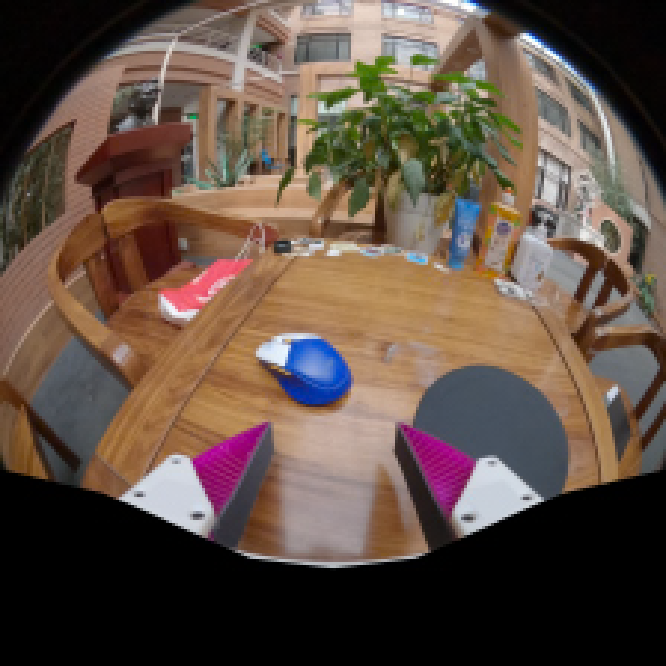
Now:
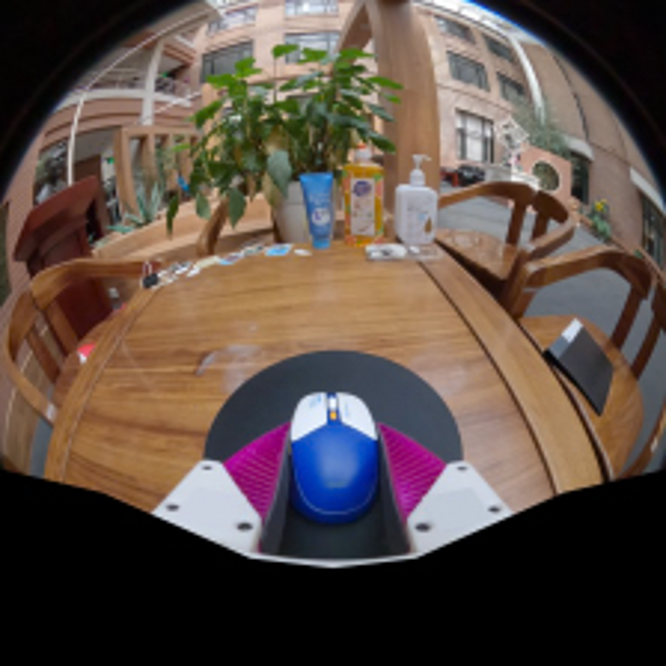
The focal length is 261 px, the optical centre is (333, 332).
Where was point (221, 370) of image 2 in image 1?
[410, 362]
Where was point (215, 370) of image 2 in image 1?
[403, 361]
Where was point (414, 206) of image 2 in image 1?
[535, 256]
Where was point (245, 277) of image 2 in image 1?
[396, 276]
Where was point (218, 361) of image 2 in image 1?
[403, 353]
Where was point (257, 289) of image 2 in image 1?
[414, 292]
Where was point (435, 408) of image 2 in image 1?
[557, 424]
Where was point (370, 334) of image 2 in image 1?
[515, 360]
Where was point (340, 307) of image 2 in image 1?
[490, 331]
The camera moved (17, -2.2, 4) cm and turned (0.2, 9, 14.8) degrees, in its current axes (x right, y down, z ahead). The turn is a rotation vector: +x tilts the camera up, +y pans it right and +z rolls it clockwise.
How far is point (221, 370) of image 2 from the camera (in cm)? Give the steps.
In image 1: (410, 362)
Lens distortion: too large to triangulate
Estimated depth ~ 26.6 cm
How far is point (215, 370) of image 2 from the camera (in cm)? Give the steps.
In image 1: (403, 361)
Lens distortion: too large to triangulate
Estimated depth ~ 26.6 cm
